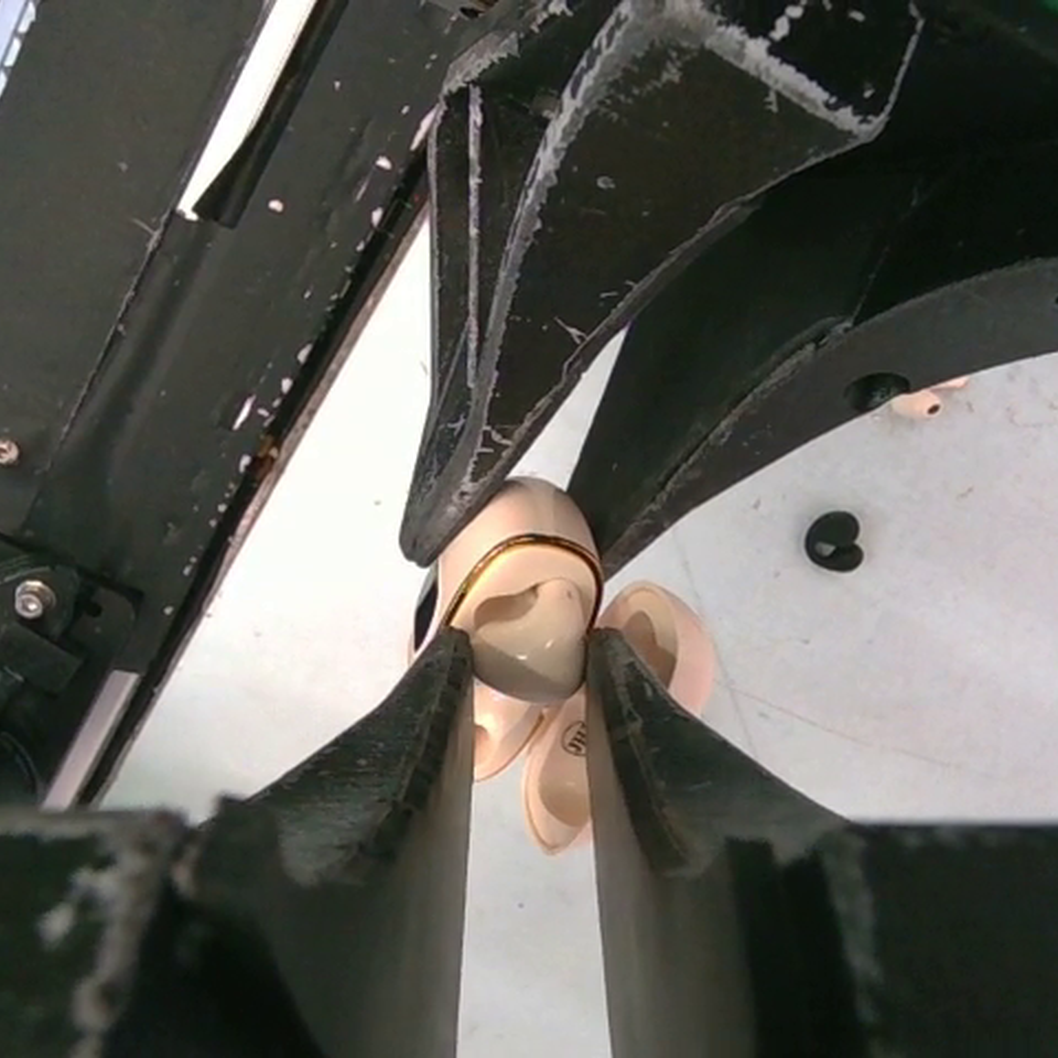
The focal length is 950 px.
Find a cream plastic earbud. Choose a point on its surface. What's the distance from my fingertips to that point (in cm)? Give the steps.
Where the fingertips would meet: at (527, 644), depth ≈ 14.9 cm
Cream plastic earbud: at (521, 571), depth ≈ 14.5 cm
Forward = object depth − fingertip depth = 14.5 − 14.9 = -0.4 cm
Right of the fingertips ≈ -0.1 cm
Down from the fingertips ≈ -1.2 cm
Straight-line distance = √(forward² + right² + down²) = √((-0.4)² + (-0.1)² + (-1.2)²) = 1.3 cm
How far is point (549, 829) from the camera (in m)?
0.155
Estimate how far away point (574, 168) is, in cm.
9.4
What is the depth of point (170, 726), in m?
0.387
